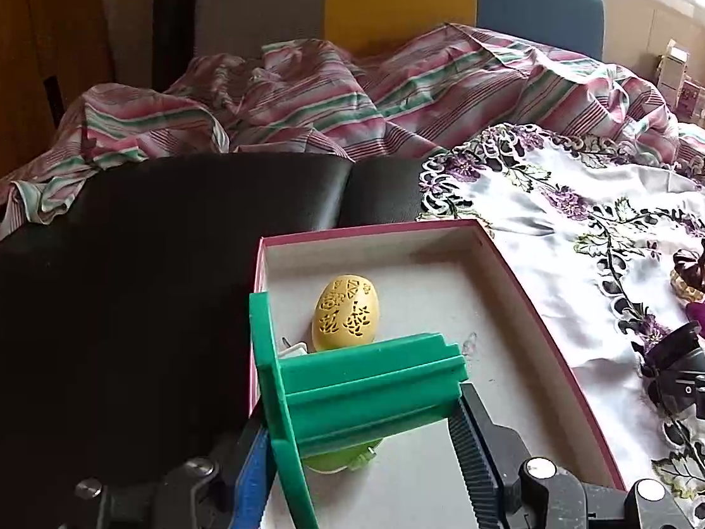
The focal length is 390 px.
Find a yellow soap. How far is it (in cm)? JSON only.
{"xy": [347, 314], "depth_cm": 24.7}
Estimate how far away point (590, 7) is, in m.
0.704
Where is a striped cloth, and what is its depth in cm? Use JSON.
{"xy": [421, 100], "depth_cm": 65.0}
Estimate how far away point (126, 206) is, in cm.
41.7
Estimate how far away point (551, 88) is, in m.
0.549
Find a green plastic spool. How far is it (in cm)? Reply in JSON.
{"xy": [330, 400], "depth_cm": 10.4}
